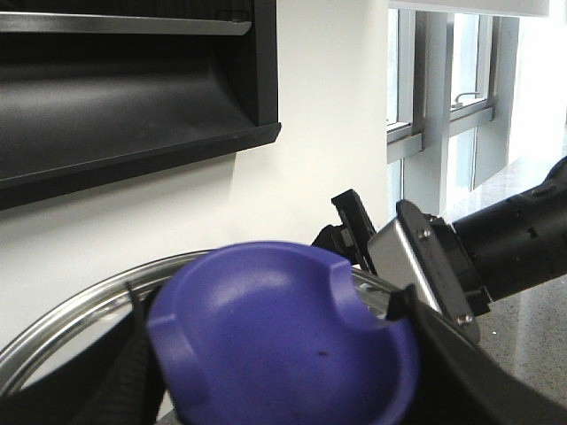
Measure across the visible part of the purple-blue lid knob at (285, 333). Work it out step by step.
Real size ≈ 5.4 cm
Endpoints: (150, 333), (412, 333)
Size in pixels = 412 − 150 = 262 px
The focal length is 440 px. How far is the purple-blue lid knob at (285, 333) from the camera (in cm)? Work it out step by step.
Depth = focal length × real size ÷ size in pixels = 440 × 5.4 ÷ 262 = 9.1 cm
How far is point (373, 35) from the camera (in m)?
0.738
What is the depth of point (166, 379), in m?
0.082
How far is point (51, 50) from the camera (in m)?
0.359
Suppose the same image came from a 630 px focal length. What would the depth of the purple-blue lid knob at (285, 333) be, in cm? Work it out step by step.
Depth = focal length × real size ÷ size in pixels = 630 × 5.4 ÷ 262 = 13.0 cm
